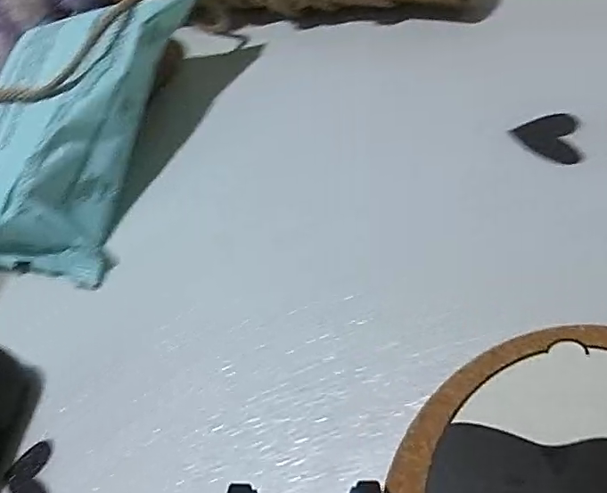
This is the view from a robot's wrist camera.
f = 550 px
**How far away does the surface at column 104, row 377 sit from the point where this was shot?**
166 mm or so.

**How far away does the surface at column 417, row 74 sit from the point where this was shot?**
214 mm or so.

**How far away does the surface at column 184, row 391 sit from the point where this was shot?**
154 mm or so.

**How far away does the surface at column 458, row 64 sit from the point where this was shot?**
212 mm or so.

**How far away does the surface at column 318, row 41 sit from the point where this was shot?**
252 mm or so.

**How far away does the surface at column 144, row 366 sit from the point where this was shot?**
164 mm or so.

